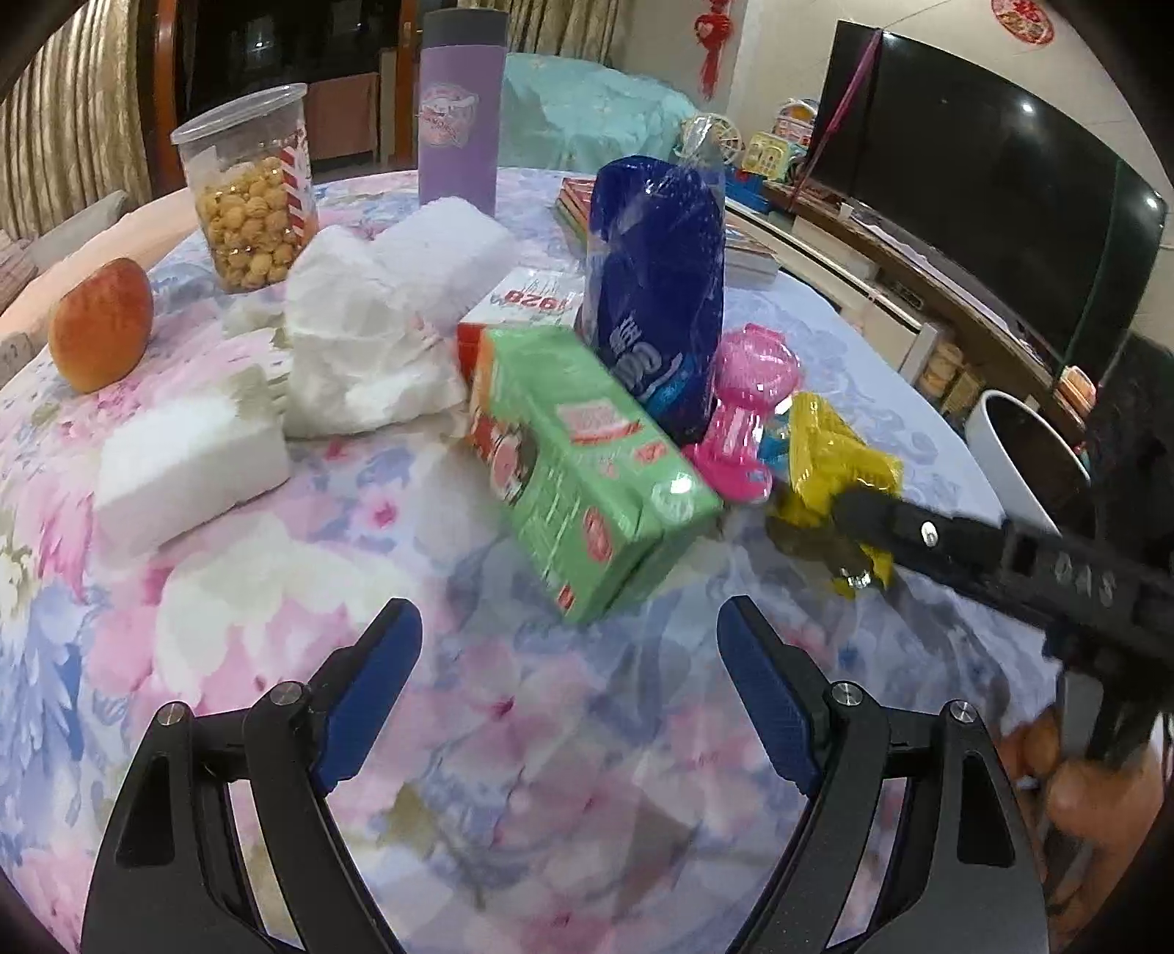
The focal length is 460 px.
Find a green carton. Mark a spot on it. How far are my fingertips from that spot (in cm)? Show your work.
Where the fingertips would meet: at (564, 601), depth ≈ 13.1 cm
Green carton: at (588, 470), depth ≈ 10.6 cm
Ahead = object depth - fingertip depth = 10.6 - 13.1 = -2.5 cm
Right of the fingertips ≈ 0.6 cm
Down from the fingertips ≈ -3.8 cm
Total distance = √(ahead² + right² + down²) = √((-2.5)² + 0.6² + (-3.8)²) = 4.6 cm
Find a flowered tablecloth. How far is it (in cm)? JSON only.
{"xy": [515, 733], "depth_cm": 10.6}
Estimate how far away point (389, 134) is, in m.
2.346
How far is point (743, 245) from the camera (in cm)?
30.8
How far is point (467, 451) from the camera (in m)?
0.159
